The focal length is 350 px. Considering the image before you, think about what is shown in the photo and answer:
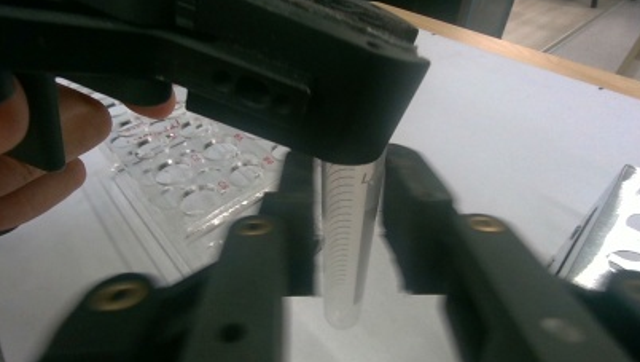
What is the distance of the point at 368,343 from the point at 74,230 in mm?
194

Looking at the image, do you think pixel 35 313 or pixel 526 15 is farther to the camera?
pixel 526 15

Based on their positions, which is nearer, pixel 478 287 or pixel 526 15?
pixel 478 287

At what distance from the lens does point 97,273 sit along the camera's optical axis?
0.198m

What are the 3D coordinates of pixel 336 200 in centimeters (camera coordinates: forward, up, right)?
(9.1, -0.5, 0.4)

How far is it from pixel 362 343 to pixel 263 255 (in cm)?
12.8

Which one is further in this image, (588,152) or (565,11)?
(565,11)

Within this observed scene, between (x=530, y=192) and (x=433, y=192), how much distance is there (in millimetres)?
206

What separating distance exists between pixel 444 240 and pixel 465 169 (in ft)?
0.666

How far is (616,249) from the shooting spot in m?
0.121

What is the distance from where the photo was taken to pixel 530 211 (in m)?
0.230

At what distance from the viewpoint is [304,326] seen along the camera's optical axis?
176 mm

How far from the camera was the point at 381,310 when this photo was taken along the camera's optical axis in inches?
7.17

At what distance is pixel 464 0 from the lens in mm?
1346

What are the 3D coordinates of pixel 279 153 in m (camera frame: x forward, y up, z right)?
(0.168, 0.013, -0.020)

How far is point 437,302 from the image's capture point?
184 millimetres

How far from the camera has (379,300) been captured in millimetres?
186

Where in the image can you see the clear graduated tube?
(349, 241)
